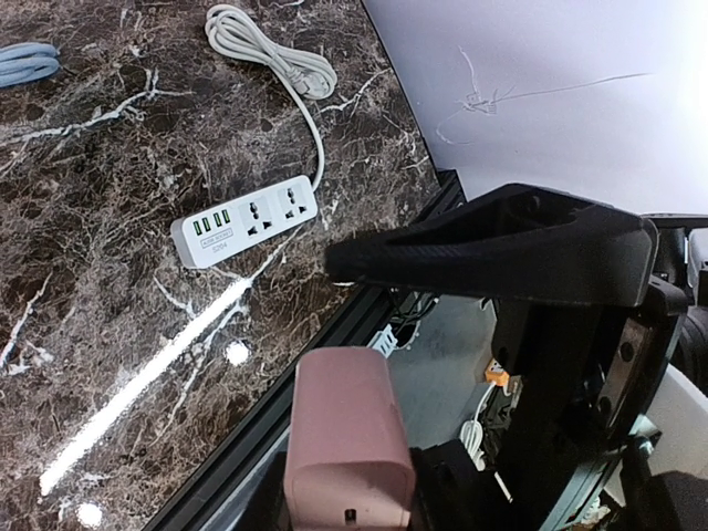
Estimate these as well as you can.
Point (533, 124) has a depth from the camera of 0.561m.
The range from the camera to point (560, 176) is 0.592m.
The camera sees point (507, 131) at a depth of 0.598m.
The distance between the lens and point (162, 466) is 0.315m.
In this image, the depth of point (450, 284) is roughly 0.083m.
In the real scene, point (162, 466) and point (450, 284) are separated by 0.367m, point to point.
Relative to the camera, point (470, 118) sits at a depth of 0.622m.
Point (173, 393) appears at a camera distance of 0.330m.
